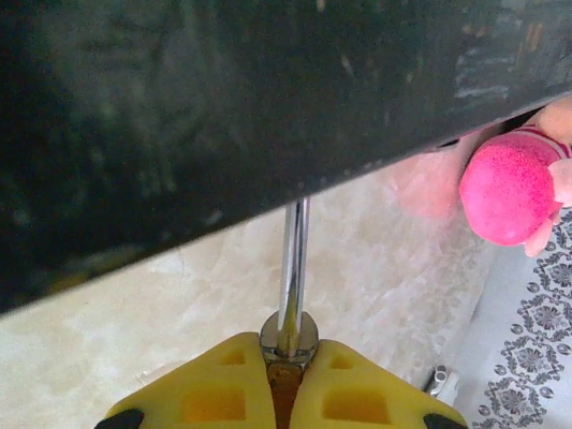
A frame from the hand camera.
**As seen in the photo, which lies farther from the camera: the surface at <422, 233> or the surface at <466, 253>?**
The surface at <466, 253> is the farther one.

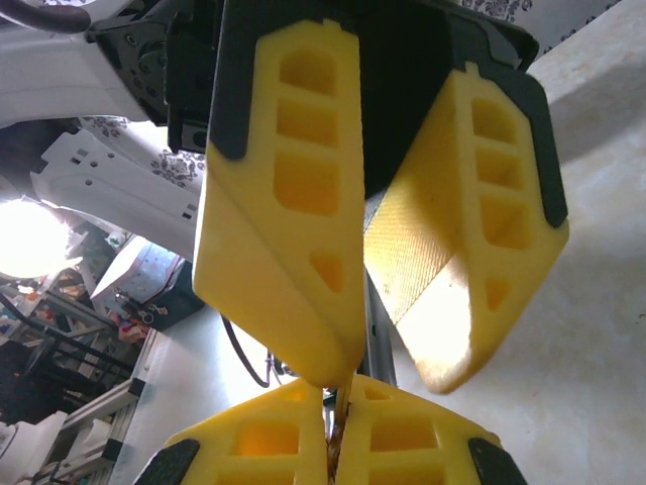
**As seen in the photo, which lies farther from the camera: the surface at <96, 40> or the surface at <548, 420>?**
The surface at <548, 420> is the farther one.

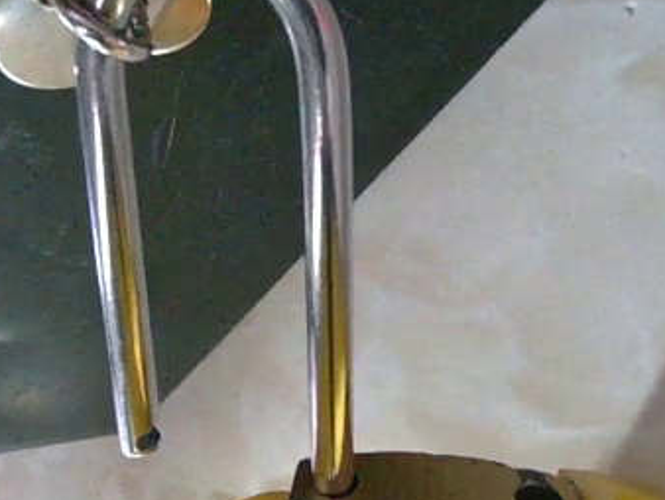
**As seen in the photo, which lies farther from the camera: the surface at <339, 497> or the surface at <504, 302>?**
The surface at <504, 302> is the farther one.

